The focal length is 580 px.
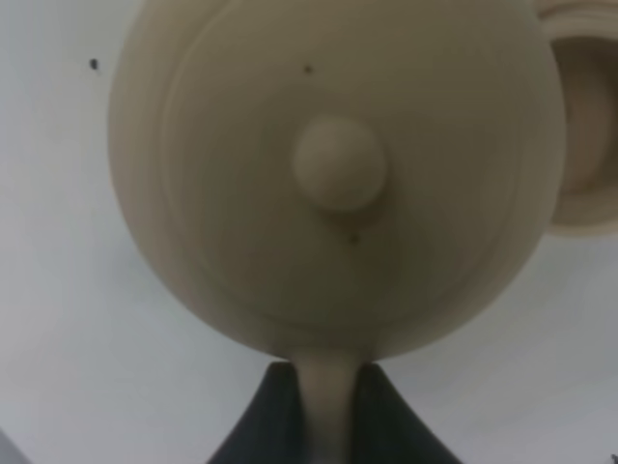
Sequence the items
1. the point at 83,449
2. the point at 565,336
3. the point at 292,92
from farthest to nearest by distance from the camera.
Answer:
the point at 83,449
the point at 565,336
the point at 292,92

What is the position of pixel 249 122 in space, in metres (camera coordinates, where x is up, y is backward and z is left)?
(0.021, -0.108, 0.012)

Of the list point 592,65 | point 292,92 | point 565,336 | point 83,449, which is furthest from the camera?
point 83,449

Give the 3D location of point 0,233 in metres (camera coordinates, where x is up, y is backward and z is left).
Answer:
(0.001, -0.243, 0.129)

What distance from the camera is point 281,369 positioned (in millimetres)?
115

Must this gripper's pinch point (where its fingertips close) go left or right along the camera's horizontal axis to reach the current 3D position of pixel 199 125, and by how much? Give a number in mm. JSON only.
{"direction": "left", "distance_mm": 25}

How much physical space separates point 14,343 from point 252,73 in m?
0.22

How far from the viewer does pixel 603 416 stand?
0.23 metres

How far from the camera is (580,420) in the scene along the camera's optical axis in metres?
0.23

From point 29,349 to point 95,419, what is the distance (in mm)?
43

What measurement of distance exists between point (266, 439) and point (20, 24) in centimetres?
18.2

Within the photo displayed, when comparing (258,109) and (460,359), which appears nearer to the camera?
(258,109)

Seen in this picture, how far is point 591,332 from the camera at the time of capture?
213mm

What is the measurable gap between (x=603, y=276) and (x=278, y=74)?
150mm

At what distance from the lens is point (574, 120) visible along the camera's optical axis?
0.17m

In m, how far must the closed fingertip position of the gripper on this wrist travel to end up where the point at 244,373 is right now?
0.13

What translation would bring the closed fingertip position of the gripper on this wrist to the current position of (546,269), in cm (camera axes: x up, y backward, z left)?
(1.8, -8.3, -7.8)

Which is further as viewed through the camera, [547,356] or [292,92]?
[547,356]

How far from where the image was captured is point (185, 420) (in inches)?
10.17

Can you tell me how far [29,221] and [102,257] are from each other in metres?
0.03

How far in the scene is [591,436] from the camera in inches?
9.12

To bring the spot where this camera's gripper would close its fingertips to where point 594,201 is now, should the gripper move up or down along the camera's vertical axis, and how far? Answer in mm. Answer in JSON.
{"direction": "up", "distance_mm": 40}

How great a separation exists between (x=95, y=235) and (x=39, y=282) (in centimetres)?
3.7

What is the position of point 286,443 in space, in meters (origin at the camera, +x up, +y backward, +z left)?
(-0.032, -0.090, 0.004)

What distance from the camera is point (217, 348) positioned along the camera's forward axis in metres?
0.25

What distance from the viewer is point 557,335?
21.7cm

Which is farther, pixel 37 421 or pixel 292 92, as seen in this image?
pixel 37 421
